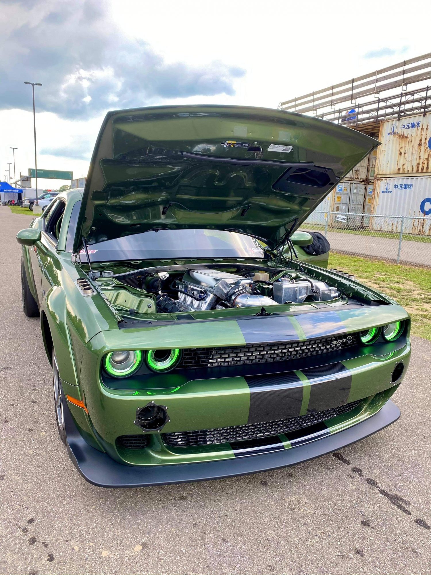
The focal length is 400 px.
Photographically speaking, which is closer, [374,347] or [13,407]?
[374,347]

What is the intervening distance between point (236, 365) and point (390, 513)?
3.45 feet

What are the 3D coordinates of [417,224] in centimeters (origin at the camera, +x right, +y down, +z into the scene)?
(778, -242, 1548)

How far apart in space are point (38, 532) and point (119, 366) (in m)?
0.80

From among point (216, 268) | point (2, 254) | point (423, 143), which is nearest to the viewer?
point (216, 268)

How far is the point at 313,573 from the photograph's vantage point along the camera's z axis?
163 centimetres

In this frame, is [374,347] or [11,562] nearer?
[11,562]

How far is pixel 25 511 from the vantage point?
6.14 feet

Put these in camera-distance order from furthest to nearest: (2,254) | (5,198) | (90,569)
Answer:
(5,198), (2,254), (90,569)

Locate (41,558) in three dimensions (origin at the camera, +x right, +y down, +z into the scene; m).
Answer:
(-0.71, 1.10, 1.64)

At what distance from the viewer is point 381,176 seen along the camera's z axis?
17.2 m

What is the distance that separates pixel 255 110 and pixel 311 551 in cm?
213

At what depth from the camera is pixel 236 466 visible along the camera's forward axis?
6.24 ft

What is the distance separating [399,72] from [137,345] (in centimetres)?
2200

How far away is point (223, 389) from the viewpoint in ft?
5.89

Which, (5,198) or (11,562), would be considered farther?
(5,198)

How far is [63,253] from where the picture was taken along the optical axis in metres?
2.94

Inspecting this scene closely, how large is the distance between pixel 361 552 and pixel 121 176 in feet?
7.56

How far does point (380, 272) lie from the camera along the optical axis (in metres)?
8.66

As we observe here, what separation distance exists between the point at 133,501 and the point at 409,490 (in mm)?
1451

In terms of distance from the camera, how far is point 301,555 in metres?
1.71

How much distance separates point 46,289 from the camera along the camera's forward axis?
2.92 m

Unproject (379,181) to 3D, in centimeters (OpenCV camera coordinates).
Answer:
(710, -457, 1731)
